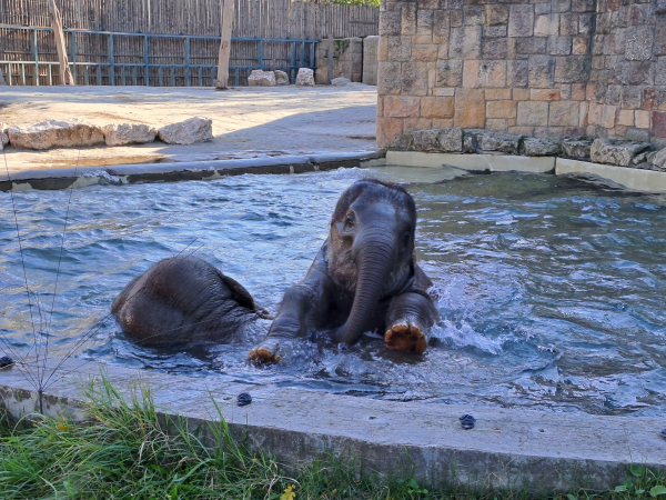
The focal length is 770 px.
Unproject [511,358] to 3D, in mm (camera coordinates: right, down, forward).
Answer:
(1074, 652, 4637)

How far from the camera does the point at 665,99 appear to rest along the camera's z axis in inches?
398

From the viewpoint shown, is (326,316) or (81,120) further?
(81,120)

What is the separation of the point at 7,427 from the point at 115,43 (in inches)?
1018

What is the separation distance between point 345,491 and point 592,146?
9.69 metres

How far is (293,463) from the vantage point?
284cm

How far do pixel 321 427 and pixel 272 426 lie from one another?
0.60 ft

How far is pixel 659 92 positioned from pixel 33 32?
2080cm

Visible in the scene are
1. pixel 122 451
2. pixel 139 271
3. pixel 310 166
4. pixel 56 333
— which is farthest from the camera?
pixel 310 166

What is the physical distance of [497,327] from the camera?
16.9 ft

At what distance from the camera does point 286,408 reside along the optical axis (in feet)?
10.0

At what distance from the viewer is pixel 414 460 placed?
2729 millimetres

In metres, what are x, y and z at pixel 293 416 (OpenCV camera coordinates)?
(-0.15, 0.64, 2.97)

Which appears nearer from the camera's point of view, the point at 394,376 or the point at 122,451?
the point at 122,451

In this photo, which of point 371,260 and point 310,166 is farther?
point 310,166

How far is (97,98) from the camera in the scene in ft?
61.4

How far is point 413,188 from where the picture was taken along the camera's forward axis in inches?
420

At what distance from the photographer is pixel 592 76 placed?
11.6 m

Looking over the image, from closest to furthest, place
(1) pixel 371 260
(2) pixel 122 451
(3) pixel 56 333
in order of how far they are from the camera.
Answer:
(2) pixel 122 451 → (1) pixel 371 260 → (3) pixel 56 333

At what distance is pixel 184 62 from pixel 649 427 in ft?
89.2

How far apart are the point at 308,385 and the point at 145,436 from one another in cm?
137

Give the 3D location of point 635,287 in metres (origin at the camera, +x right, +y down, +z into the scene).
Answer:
(2.38, 0.29, 6.05)

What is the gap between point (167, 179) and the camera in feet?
35.0
